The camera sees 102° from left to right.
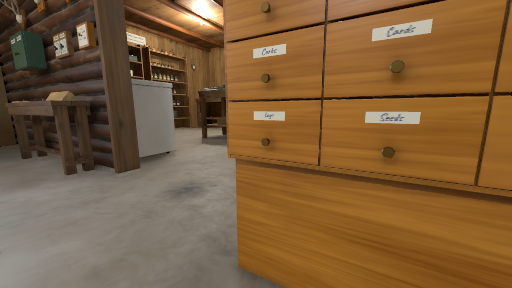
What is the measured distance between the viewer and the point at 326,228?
0.55 meters

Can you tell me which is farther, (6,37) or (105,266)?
(6,37)

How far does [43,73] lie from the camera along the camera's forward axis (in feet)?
7.99

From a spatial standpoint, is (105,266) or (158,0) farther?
(158,0)

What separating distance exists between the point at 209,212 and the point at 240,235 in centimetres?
45.8

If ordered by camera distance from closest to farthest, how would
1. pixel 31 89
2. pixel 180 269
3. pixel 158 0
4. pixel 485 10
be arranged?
pixel 485 10, pixel 180 269, pixel 31 89, pixel 158 0

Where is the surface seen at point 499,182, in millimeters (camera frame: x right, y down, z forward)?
(406, 64, 345)

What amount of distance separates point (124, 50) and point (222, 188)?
4.725ft

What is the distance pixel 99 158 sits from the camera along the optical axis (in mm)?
1988

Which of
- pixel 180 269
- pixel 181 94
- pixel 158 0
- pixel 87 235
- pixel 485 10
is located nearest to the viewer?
pixel 485 10

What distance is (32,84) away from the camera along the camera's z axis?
2.60m

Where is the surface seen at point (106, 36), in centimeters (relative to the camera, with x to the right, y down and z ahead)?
(-117.5, -84.5, 162.5)

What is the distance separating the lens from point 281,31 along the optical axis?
50.1 cm

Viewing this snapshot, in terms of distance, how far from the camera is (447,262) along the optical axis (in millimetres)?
427

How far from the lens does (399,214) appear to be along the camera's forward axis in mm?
457

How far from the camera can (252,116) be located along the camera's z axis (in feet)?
1.85

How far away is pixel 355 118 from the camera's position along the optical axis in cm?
43.8

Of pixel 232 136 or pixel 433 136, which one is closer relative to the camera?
pixel 433 136

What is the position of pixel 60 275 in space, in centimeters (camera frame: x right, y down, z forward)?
(-65.7, 44.2, 69.5)

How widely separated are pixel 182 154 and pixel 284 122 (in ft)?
7.32

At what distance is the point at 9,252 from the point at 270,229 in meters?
1.03

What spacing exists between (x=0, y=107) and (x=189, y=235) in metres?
4.24

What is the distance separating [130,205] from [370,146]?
128.0 centimetres
